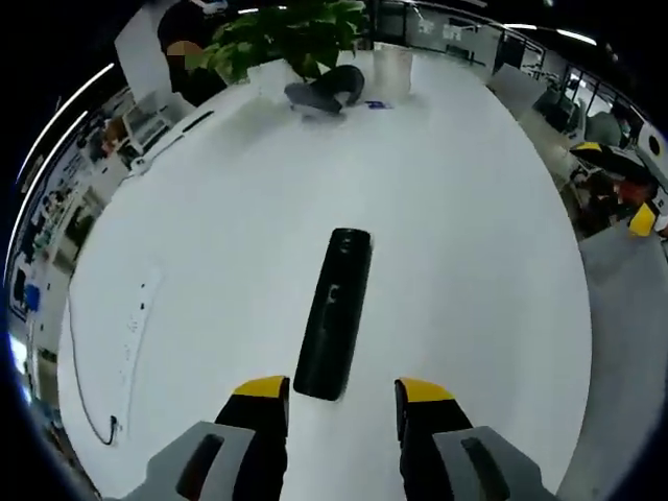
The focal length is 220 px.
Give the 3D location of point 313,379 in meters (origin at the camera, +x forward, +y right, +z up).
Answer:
(0.158, -0.025, -0.088)

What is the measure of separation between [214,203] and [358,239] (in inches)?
8.78

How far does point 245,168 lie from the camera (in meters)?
0.297

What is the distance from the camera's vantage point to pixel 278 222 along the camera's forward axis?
242 millimetres

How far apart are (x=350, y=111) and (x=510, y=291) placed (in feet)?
1.347

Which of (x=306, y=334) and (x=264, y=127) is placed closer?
(x=306, y=334)

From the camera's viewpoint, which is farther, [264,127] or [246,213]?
[264,127]

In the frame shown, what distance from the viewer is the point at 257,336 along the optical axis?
7.39 inches

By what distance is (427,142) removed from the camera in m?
0.296

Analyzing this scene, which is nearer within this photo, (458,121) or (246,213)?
(246,213)

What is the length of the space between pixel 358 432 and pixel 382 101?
55.1 cm

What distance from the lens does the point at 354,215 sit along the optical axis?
9.36 inches

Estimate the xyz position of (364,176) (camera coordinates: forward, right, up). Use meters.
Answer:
(0.264, 0.025, 0.116)

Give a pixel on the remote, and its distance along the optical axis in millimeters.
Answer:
(334, 313), 181 millimeters

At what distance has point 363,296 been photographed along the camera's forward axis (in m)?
0.196

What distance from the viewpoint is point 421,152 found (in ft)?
0.929

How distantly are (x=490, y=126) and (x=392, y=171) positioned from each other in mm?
322

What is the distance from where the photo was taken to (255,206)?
0.844 feet
